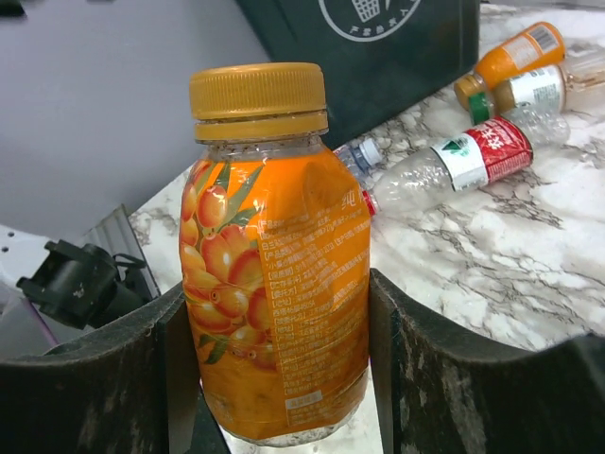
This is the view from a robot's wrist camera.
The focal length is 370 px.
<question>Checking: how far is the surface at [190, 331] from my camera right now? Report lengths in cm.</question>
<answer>11.1 cm.</answer>
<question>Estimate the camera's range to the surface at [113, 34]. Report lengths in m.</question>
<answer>0.573 m.</answer>
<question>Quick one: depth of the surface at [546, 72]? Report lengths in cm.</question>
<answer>40.0 cm.</answer>
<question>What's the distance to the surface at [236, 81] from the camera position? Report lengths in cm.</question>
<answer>9.1 cm.</answer>
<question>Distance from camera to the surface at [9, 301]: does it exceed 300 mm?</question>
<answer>Yes.</answer>
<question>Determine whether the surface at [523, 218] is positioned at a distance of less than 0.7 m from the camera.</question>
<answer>Yes.</answer>
